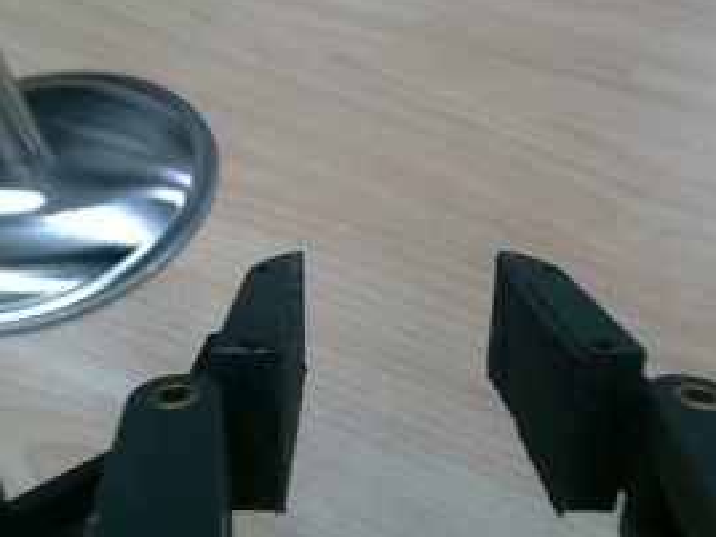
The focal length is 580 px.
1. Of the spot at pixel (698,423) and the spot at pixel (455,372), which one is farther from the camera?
the spot at pixel (455,372)
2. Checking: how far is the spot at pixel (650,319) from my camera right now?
20.6 cm
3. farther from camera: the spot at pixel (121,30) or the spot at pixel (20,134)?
the spot at pixel (121,30)
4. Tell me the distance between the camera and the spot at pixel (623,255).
22.3 cm
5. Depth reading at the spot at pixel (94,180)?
22.8 cm
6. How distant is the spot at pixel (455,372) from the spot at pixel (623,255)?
8.6 cm
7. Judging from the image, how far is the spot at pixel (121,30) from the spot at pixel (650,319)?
29.0 cm
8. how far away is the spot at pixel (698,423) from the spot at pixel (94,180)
22.2 cm
